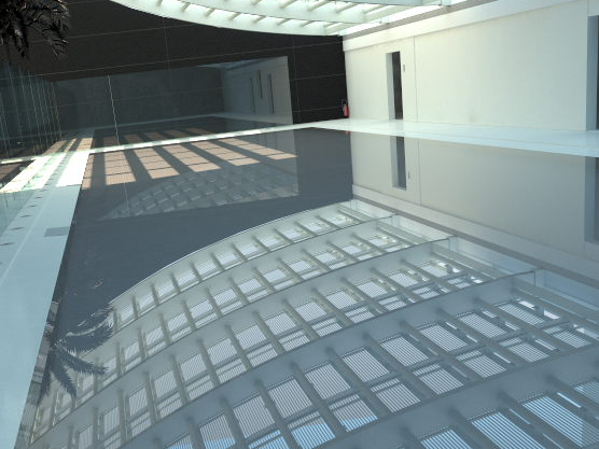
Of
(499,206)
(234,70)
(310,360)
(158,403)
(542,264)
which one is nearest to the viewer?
(158,403)

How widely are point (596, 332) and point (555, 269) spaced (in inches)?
79.0

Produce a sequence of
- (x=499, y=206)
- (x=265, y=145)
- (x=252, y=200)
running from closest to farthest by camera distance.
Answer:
(x=499, y=206) < (x=252, y=200) < (x=265, y=145)

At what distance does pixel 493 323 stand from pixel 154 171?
711 inches

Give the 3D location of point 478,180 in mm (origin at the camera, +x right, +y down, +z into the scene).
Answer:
(2710, -624, 14907)

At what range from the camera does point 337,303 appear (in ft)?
24.8

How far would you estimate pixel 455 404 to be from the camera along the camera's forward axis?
16.2 ft

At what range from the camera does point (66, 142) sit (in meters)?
38.1

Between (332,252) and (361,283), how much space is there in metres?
1.71

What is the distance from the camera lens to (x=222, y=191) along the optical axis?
17.3 meters

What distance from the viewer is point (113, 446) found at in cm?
475

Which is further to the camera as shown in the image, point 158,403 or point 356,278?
point 356,278

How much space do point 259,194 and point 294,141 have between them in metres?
13.9

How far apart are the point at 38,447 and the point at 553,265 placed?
496cm

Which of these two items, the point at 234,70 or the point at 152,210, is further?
the point at 234,70

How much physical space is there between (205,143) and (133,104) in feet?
17.9

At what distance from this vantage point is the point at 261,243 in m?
10.9

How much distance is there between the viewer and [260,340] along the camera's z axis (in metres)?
6.63

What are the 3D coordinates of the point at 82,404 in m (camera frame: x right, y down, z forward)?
(-1.31, 1.06, 5.52)

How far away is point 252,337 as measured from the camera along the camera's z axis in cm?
674

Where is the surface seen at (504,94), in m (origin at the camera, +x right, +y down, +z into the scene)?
(5.20, -3.19, 25.59)

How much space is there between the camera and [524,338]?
6064mm

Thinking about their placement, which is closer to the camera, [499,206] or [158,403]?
[158,403]
